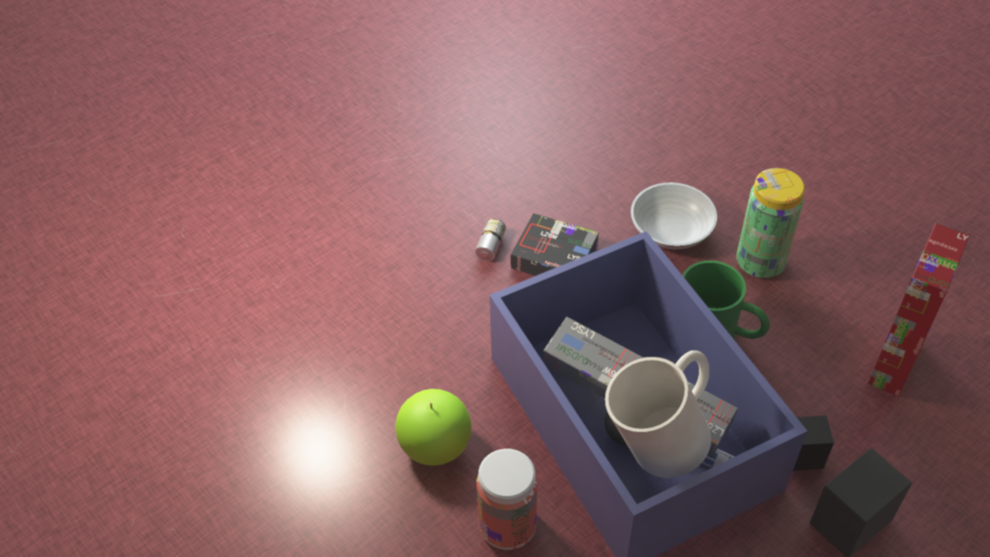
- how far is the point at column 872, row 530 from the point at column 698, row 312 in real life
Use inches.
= 11.1
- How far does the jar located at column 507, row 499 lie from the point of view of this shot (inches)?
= 43.1
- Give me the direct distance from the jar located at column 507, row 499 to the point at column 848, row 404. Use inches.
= 17.2
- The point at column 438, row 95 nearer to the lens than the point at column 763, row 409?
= nope
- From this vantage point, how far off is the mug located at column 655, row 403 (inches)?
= 45.9
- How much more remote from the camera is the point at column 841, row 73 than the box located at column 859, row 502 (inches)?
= 20.7
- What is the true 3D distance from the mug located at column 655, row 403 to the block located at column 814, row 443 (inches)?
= 7.0
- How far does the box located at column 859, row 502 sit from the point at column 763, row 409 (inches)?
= 5.1
